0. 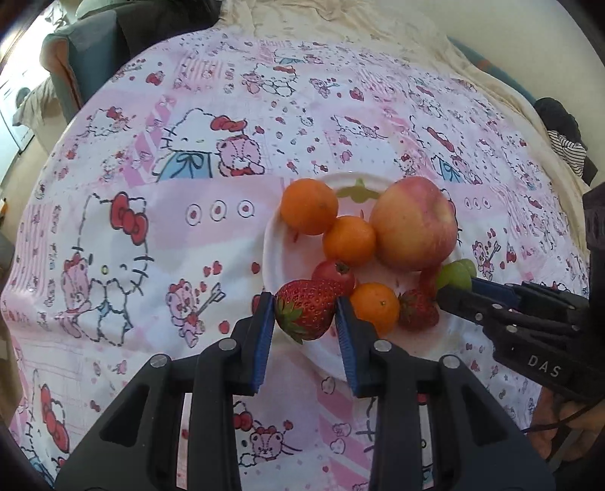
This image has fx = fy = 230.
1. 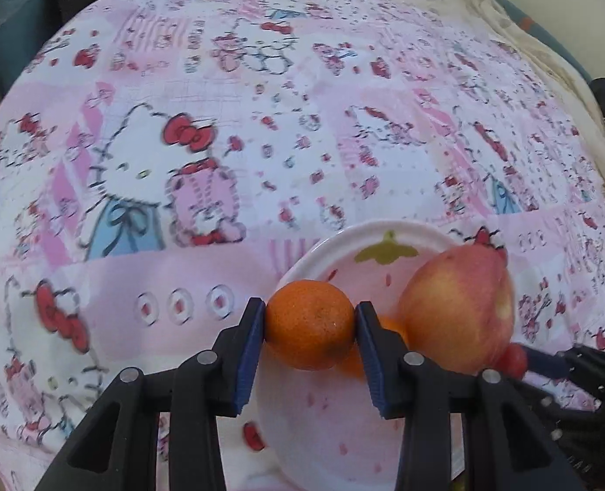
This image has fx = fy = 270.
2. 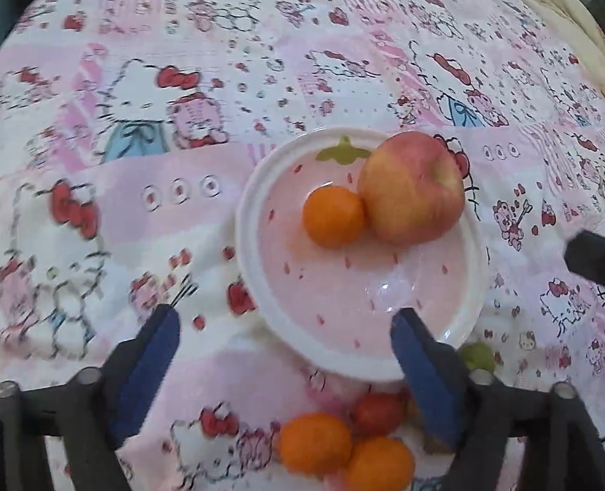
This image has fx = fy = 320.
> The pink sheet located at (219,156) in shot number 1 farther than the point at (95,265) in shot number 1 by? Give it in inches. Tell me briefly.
Roughly 1.9 in.
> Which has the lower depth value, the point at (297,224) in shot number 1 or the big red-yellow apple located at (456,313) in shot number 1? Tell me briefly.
Going with the big red-yellow apple located at (456,313) in shot number 1.
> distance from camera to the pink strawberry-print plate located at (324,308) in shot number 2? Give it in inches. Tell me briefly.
About 8.7 in.
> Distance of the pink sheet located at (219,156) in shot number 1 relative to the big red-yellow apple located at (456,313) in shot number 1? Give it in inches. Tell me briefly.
approx 6.7 in
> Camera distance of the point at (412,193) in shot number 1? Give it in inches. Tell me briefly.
Its depth is about 7.7 in.
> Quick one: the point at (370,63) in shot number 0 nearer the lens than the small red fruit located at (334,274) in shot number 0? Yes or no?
No
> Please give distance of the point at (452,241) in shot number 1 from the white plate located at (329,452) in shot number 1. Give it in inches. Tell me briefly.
I get 6.7 in.
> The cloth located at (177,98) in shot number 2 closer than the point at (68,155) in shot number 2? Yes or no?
No
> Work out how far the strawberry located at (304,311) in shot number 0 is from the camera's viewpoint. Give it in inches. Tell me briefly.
The depth is 4.2 in.
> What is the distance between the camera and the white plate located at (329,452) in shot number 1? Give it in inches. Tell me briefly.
Maybe 5.0 in.
